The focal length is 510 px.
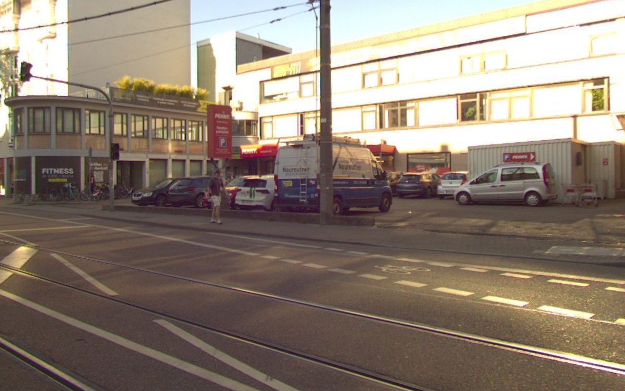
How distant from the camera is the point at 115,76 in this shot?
114 ft

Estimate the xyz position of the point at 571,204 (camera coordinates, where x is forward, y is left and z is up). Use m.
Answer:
(14.27, -6.93, -0.23)

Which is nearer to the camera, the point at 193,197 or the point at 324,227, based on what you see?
the point at 324,227

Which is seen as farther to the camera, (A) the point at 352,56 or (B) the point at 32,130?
(A) the point at 352,56

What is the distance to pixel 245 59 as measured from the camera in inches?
1709

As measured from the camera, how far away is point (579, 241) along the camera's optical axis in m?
9.00

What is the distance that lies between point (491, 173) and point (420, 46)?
47.0ft

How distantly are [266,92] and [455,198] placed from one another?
91.2ft

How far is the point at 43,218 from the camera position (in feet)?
42.8

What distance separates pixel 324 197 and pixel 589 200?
7.70 m

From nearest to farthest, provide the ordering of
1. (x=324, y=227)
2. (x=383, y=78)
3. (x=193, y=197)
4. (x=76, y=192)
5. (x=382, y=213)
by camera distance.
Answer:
1. (x=324, y=227)
2. (x=382, y=213)
3. (x=193, y=197)
4. (x=76, y=192)
5. (x=383, y=78)

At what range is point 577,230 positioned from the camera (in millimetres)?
10336

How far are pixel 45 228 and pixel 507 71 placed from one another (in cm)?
2791

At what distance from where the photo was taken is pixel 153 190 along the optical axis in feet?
70.4

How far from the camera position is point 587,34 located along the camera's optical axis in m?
28.6

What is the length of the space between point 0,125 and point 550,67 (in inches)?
1729

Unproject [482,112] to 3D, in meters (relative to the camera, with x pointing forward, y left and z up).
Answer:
(31.89, -10.35, 4.95)

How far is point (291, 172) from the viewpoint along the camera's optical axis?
17.2 meters

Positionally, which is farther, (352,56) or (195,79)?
(195,79)

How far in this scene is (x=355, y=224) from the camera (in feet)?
39.1

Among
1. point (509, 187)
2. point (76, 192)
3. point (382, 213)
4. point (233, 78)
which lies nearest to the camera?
point (382, 213)

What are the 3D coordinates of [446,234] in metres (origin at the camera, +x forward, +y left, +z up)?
(9.84, -2.50, -0.70)

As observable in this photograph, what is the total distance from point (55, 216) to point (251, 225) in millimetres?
6041
